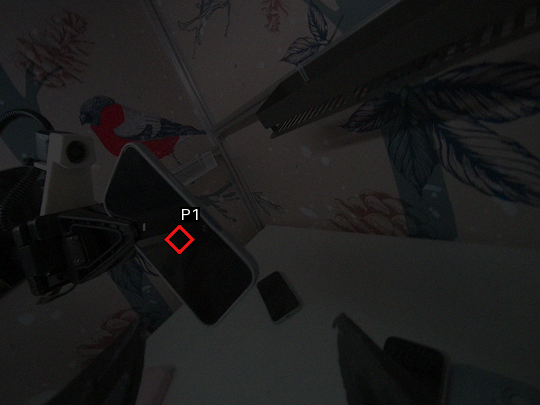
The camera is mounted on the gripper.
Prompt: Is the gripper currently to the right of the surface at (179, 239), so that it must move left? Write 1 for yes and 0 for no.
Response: 1

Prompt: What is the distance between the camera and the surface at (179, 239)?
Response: Roughly 19.1 centimetres from the viewpoint.

